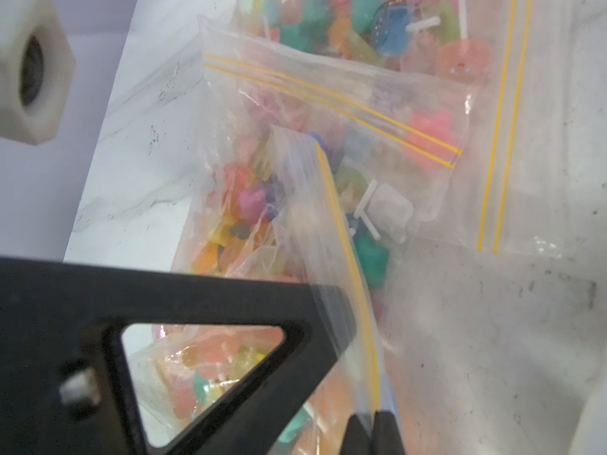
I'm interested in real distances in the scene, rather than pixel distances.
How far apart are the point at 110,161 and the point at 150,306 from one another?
0.428m

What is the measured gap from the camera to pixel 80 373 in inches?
2.81

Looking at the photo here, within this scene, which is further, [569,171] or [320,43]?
[320,43]

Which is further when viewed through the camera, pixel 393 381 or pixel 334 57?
pixel 334 57

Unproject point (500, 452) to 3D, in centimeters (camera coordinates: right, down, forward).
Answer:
(6.9, 7.4, 10.8)

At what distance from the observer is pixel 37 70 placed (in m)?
0.092

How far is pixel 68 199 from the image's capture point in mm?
548

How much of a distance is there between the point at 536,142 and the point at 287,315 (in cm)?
10.5

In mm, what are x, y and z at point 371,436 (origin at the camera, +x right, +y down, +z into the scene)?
(17, 47, 80)

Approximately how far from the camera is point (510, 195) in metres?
0.118

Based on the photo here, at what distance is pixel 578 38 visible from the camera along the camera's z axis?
10.9cm

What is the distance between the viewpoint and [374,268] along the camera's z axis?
0.500ft

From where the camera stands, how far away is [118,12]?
0.512m

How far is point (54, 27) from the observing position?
93 mm

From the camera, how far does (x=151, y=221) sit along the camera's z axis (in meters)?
0.346

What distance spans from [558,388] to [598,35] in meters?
0.114

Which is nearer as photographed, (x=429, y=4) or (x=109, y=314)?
(x=109, y=314)

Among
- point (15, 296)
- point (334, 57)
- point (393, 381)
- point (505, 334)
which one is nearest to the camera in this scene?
point (15, 296)

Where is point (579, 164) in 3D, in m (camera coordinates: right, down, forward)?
(0.094, -0.020, 0.103)

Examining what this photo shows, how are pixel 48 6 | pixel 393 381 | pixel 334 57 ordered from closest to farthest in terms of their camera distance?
1. pixel 48 6
2. pixel 393 381
3. pixel 334 57

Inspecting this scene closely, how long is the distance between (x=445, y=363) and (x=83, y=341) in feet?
0.378

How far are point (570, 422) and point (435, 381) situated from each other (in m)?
0.048
